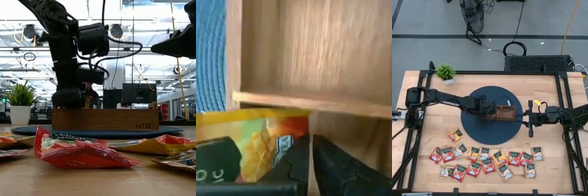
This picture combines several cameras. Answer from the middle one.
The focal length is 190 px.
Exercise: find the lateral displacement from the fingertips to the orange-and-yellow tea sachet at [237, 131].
Left 3.2 cm.
